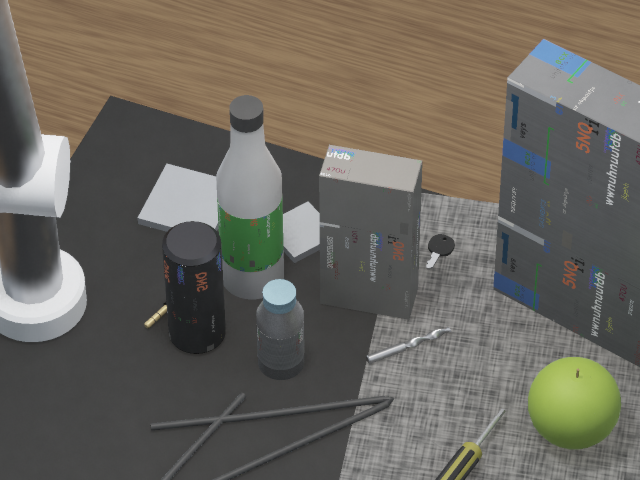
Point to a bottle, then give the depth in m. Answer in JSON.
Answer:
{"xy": [280, 331], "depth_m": 2.435}

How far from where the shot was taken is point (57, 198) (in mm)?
2391

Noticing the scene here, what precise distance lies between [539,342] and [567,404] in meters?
0.144

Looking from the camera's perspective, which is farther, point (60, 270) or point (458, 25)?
point (458, 25)

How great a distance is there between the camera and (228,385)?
8.152 feet

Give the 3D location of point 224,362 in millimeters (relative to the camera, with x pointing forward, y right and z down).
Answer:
(2502, -88, 113)

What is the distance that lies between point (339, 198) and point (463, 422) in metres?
0.234

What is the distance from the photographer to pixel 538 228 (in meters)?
2.452

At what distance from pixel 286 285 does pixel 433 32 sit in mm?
1584

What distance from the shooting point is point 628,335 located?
2473mm

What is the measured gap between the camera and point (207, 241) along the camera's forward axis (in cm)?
242.2

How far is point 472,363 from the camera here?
2.499 metres

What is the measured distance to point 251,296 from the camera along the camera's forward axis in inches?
100.32

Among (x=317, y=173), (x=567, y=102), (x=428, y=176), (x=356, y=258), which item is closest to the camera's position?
(x=567, y=102)

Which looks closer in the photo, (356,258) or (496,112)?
(356,258)

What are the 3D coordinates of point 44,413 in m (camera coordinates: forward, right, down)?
(2.465, -0.251, 0.158)

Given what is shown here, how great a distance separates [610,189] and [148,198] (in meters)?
0.499

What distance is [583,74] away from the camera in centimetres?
234.0
